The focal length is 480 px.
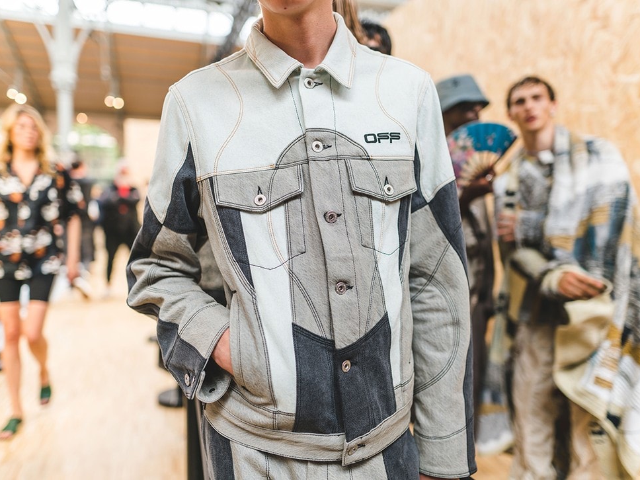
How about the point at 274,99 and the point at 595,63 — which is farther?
the point at 595,63

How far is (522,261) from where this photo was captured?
2.19 m

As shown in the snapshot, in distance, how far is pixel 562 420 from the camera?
2.29 m

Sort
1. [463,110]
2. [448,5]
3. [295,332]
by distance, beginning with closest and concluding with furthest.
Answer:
[295,332] < [463,110] < [448,5]

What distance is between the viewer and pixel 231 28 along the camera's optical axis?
9484 mm

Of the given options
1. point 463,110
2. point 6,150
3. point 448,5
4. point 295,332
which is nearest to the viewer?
point 295,332

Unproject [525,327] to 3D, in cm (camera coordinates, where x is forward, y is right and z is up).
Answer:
(228, 98, -42)

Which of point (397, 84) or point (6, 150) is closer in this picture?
point (397, 84)

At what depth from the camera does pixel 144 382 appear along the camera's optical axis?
377 cm

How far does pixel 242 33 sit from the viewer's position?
30.8 ft

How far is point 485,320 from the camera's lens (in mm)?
2475

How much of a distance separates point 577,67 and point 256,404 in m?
3.00

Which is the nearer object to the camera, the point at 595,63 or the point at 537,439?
the point at 537,439

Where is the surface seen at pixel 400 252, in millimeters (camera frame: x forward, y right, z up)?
(882, 148, -24)

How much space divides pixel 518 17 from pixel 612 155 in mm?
1906

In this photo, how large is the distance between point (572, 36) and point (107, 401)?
3911mm

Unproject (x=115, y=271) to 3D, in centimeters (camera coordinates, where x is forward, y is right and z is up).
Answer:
(952, -407, -62)

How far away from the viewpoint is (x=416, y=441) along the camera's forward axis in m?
0.96

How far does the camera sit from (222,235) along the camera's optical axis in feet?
2.70

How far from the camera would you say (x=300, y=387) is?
2.61 ft

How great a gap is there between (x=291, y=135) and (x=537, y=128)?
182 centimetres

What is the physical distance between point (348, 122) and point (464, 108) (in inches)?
69.4

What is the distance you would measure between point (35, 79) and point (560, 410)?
5.63 metres
